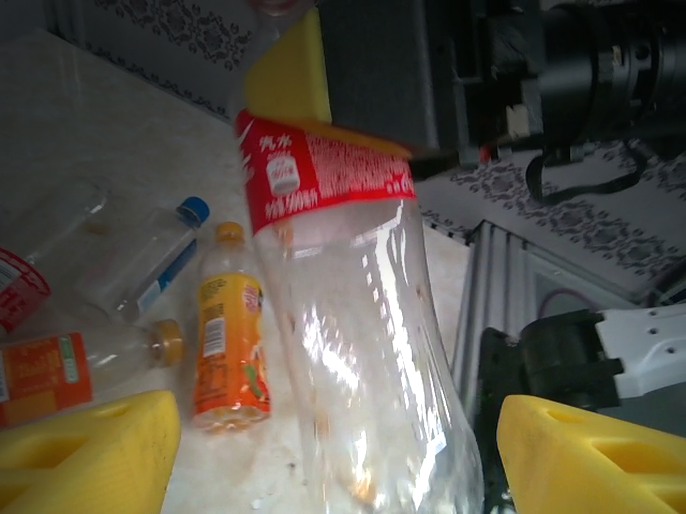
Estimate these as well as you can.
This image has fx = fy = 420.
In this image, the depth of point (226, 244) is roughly 42.5 centimeters.
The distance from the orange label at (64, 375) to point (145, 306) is 9.1 centimeters.
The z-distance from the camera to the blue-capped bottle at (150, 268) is 38.3 centimeters.
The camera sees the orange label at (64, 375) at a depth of 29.5 centimeters.
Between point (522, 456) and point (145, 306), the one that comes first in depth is point (522, 456).
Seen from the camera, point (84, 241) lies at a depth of 42.4 centimeters.
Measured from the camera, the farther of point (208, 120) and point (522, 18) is point (208, 120).
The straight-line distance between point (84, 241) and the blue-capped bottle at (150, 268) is 9.9 centimeters.
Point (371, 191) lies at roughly 15.0 centimeters from the camera.
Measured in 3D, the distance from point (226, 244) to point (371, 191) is 30.1 centimeters.
